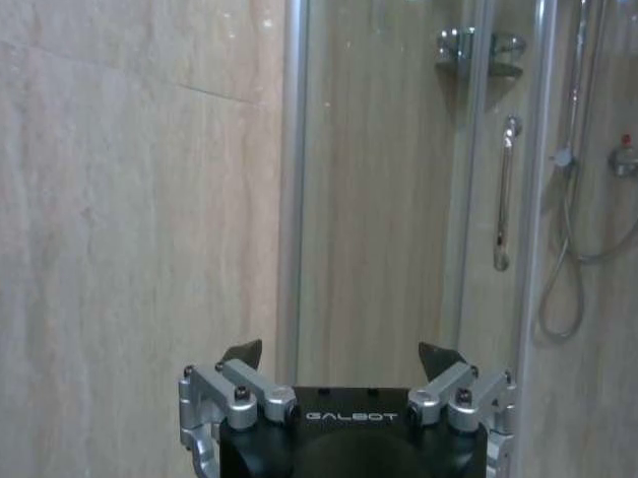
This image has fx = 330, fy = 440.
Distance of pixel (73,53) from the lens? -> 0.443 m.
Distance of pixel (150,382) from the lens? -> 0.552 m.
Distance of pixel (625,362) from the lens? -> 0.909 m.
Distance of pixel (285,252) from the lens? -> 0.685 m.
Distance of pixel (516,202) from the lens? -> 0.413 m.
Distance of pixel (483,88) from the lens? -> 0.434 m.
